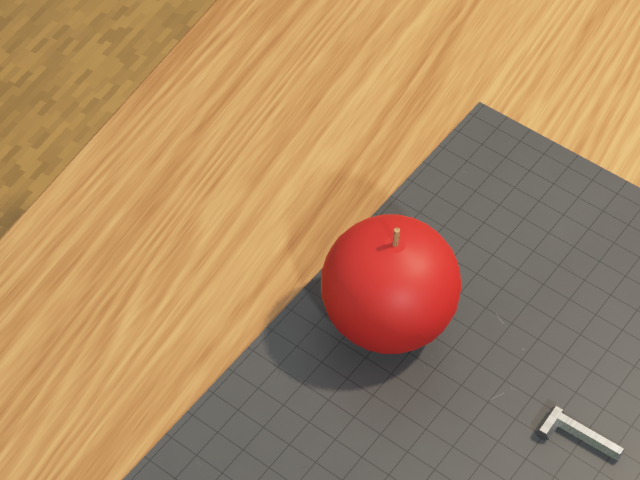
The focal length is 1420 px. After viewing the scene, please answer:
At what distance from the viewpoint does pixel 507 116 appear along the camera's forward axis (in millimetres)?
738

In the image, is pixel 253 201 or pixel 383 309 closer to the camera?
pixel 383 309

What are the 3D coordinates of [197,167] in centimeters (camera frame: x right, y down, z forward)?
(-6.1, -3.6, 71.0)

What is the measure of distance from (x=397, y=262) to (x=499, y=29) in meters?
0.224

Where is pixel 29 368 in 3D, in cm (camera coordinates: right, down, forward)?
(-13.0, 5.8, 63.5)

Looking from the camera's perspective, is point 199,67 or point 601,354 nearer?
point 601,354

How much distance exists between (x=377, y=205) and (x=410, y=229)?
3.31 inches

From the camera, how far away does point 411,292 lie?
60.2cm

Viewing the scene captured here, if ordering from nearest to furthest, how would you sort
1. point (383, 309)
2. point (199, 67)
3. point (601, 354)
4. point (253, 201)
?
1. point (383, 309)
2. point (601, 354)
3. point (253, 201)
4. point (199, 67)

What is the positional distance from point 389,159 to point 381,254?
12.1cm

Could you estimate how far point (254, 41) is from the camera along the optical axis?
767 mm

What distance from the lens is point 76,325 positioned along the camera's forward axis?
65.0 centimetres

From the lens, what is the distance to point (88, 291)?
2.170 ft

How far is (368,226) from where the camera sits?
0.619 metres

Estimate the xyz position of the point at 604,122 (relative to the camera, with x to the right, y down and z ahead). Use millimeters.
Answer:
(148, -61, 737)

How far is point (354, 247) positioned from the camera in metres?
0.612

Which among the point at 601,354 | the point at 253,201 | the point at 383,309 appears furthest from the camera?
the point at 253,201

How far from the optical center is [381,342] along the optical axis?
24.15 inches

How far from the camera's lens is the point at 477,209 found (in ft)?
2.287

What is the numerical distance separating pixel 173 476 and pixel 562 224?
23.0 cm

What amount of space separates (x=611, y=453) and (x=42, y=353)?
256mm

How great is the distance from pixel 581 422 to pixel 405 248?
0.111 meters

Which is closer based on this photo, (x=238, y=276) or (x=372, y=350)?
(x=372, y=350)
